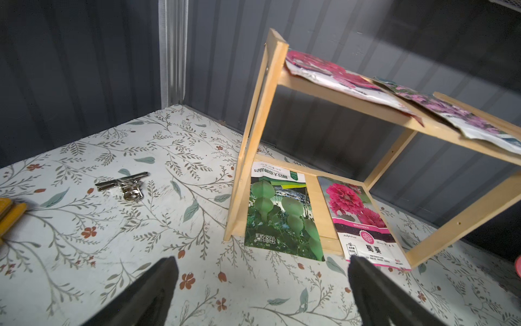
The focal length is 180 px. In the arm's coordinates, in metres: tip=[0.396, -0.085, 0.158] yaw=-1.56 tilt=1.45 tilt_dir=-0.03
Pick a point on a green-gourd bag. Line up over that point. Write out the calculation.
Green-gourd bag: pixel (282, 214)
Going straight down, the gripper lands: below the picture
Gap right in the picture ≈ 0.071 m
Gap up in the picture ≈ 0.141 m
Picture right, in the arm's axes = (cos(yaw), sin(yaw)) = (cos(-1.56), sin(-1.56)) = (0.011, -1.000)
Picture up, in the arm's axes = (-sin(yaw), cos(yaw)) = (1.000, 0.011)
Move = gap right × picture right + gap up × picture up = 0.071 × (0.011, -1.000) + 0.141 × (1.000, 0.011) = (0.142, -0.069) m
Goal = tip + move = (0.396, -0.085) + (0.142, -0.069) = (0.538, -0.154) m
Distance to move = √(0.142² + (-0.069)²) = 0.158 m
Lined up to begin with (within 0.02 m)? 0.158 ≥ 0.02, so no
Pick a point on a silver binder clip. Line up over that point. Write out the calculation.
Silver binder clip: pixel (124, 185)
Going straight down, the gripper lands: below the picture
Gap right in the picture ≈ -0.164 m
Gap up in the picture ≈ 0.152 m
Picture right, in the arm's axes = (cos(yaw), sin(yaw)) = (cos(-1.56), sin(-1.56)) = (0.011, -1.000)
Picture up, in the arm's axes = (-sin(yaw), cos(yaw)) = (1.000, 0.011)
Move = gap right × picture right + gap up × picture up = -0.164 × (0.011, -1.000) + 0.152 × (1.000, 0.011) = (0.150, 0.166) m
Goal = tip + move = (0.396, -0.085) + (0.150, 0.166) = (0.546, 0.081) m
Distance to move = √(0.150² + 0.166²) = 0.224 m
Lined up to begin with (within 0.02 m)? 0.224 ≥ 0.02, so no
